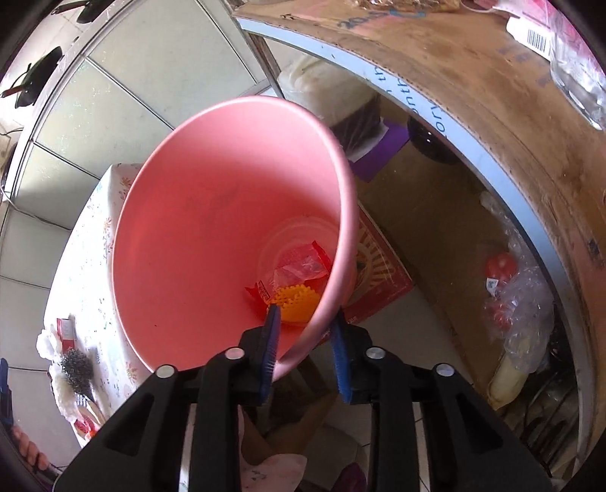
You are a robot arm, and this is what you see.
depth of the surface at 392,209 47 cm.
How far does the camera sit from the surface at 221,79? 71 cm.
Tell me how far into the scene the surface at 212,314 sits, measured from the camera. 22 cm.
